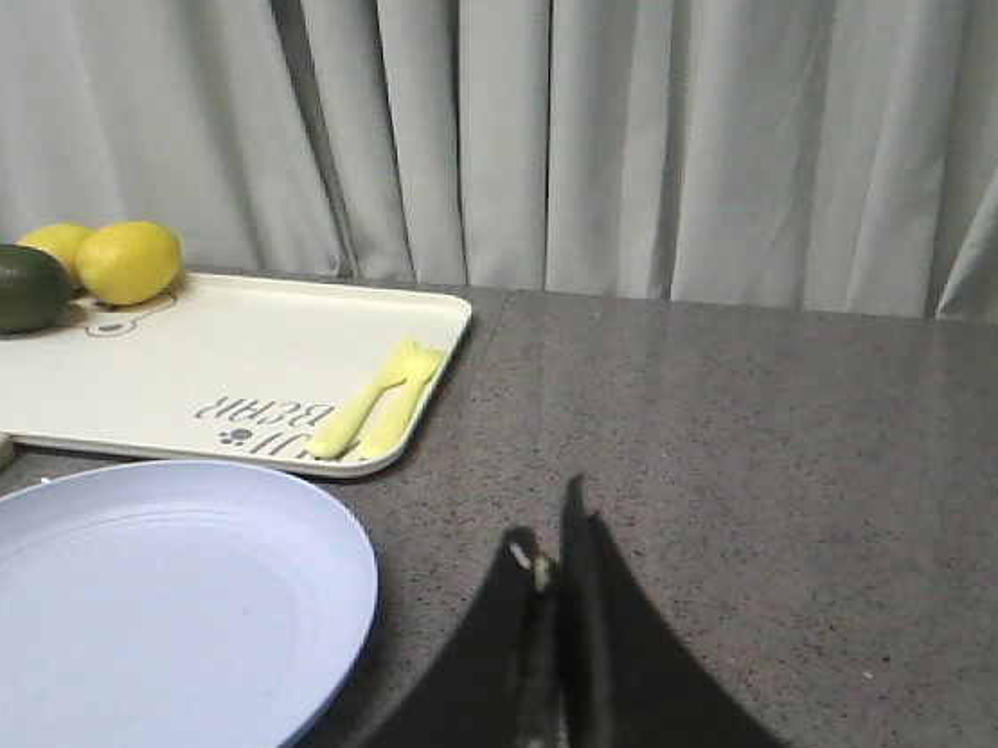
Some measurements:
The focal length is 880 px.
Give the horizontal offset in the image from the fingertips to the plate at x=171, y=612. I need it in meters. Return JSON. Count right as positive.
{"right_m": -0.177}
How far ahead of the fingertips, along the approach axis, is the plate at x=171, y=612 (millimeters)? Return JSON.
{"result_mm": 250}
